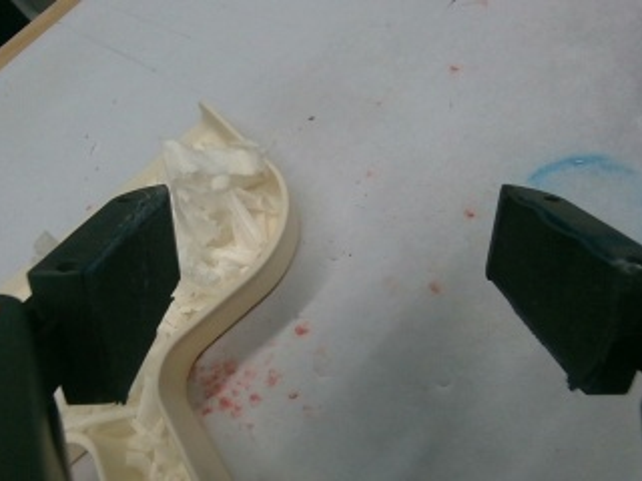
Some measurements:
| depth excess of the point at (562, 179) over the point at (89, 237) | 6.4 cm |
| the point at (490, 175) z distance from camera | 15.4 cm |
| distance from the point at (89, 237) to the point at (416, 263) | 10.0 cm |
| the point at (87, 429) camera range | 14.6 cm |
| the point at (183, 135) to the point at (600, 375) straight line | 19.6 cm |
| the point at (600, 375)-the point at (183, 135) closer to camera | the point at (600, 375) |
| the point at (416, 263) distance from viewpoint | 14.6 cm |
